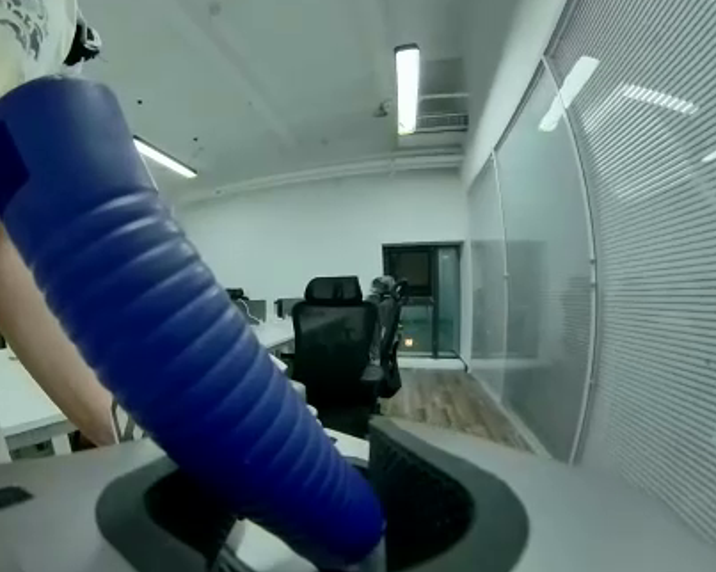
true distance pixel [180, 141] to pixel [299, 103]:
2.07 m
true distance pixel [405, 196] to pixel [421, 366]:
2.75 m
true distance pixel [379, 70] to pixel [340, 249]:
2.67 m
